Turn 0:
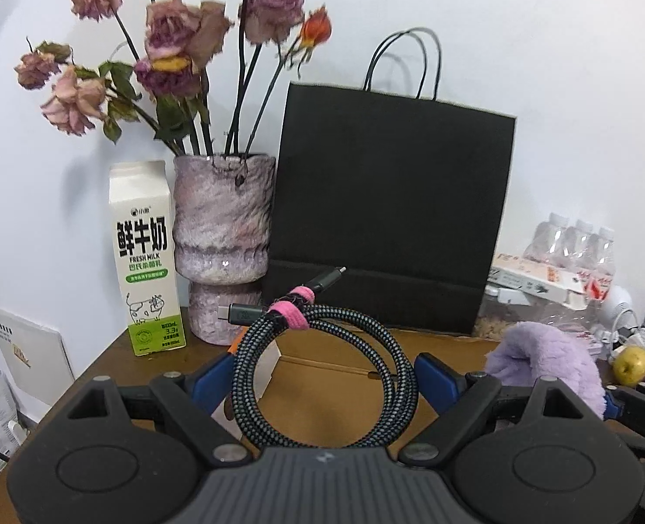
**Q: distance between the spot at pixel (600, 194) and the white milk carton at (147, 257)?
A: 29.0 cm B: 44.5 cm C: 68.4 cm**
C

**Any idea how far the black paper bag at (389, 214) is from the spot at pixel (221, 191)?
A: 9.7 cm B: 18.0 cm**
B

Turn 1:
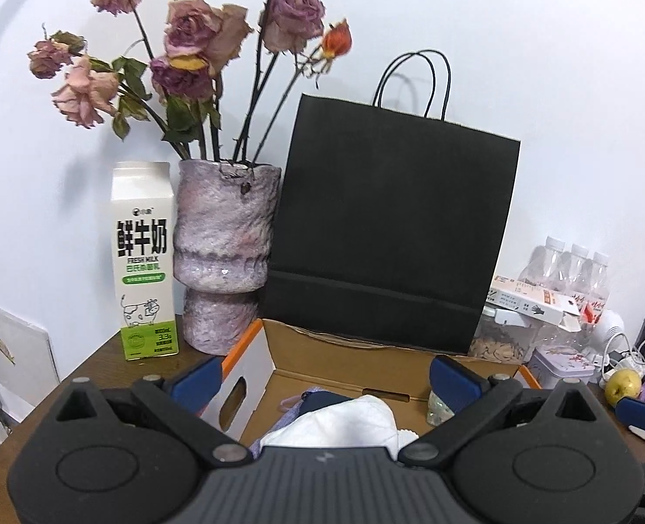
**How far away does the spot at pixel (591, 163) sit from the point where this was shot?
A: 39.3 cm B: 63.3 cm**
A

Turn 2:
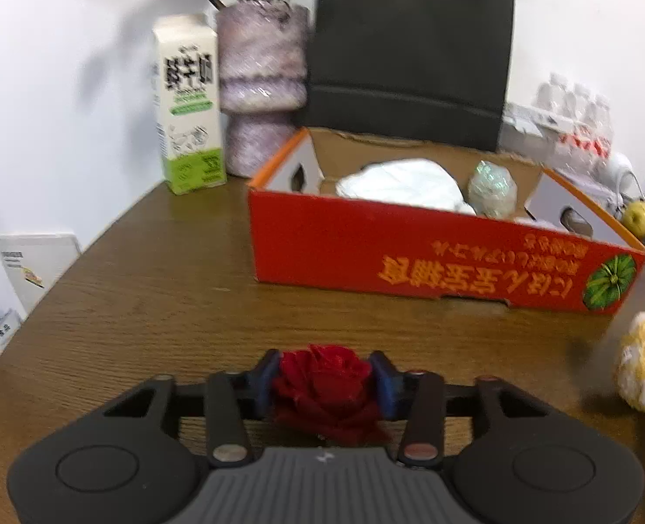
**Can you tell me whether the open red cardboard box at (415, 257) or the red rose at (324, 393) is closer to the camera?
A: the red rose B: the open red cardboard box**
A

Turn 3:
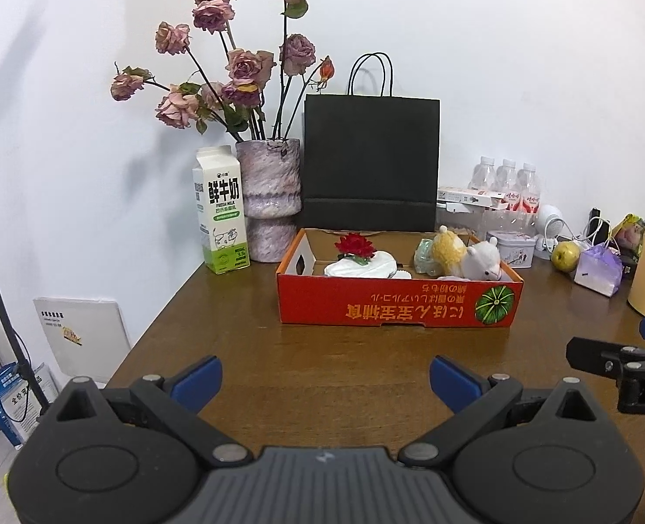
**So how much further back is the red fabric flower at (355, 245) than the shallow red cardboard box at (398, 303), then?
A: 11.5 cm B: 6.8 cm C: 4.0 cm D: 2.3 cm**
B

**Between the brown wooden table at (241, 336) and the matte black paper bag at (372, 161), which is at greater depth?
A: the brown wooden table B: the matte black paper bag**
B

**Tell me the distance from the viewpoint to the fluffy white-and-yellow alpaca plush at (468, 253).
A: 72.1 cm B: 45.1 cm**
B

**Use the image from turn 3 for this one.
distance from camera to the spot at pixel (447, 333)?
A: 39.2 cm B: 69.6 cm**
A

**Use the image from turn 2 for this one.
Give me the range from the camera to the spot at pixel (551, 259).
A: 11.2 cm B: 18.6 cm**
B

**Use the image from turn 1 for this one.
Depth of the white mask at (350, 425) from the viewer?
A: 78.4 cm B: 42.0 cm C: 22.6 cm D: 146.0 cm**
C

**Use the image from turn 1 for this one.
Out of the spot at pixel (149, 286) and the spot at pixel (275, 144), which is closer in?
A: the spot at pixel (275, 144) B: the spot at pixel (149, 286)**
B

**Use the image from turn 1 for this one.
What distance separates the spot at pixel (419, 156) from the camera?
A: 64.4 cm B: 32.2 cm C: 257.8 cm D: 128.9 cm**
B

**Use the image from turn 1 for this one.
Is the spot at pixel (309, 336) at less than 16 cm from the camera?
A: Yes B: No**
B

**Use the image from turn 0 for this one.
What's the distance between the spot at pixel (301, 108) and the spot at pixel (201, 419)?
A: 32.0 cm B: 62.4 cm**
A

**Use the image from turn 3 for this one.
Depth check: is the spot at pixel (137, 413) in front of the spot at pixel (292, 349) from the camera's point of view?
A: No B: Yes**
B

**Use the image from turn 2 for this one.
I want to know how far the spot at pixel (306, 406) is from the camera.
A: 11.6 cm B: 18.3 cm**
A

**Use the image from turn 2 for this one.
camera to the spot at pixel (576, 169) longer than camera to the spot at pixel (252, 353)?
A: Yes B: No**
A

